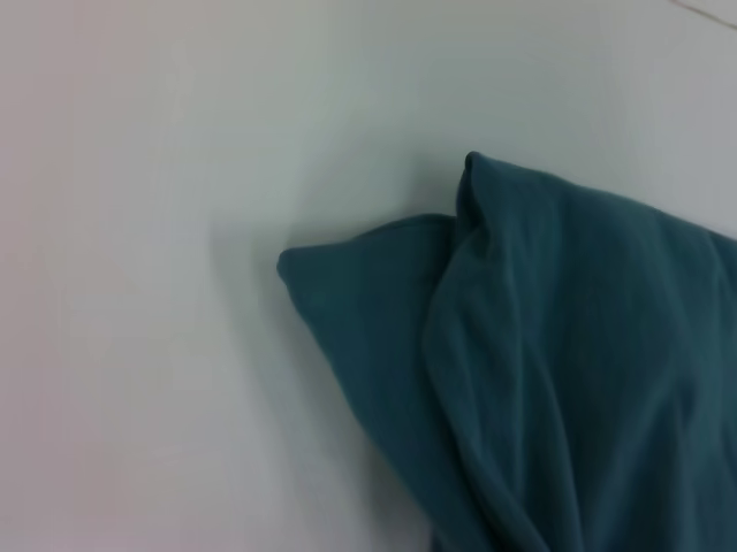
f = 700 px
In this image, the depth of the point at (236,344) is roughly 20.6 cm.
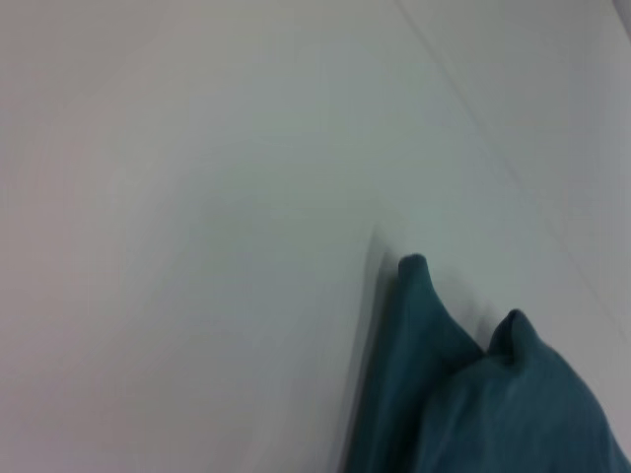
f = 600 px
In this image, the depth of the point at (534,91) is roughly 45.1 cm.
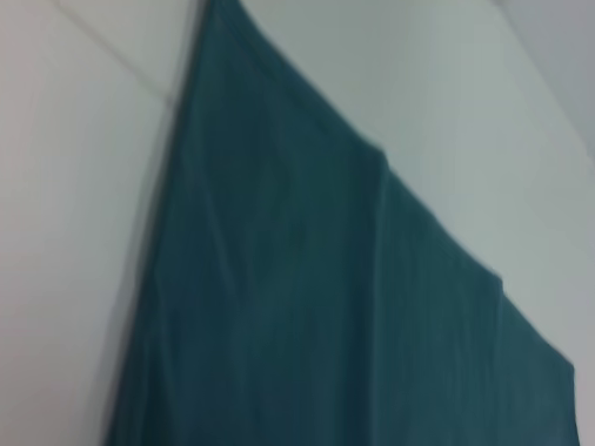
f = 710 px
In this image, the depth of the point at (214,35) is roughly 40.7 cm.
